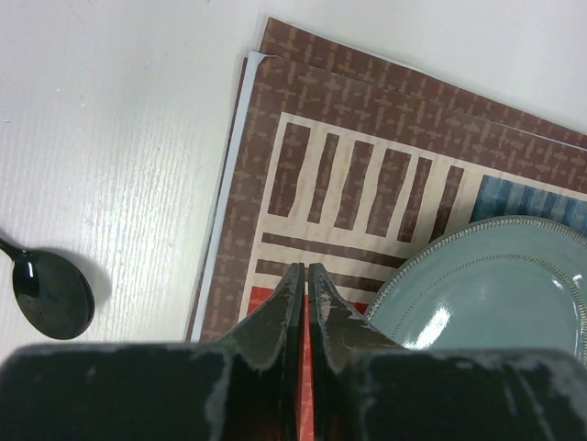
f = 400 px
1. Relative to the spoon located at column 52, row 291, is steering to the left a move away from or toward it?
Toward
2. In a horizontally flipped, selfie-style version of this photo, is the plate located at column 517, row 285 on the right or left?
Left
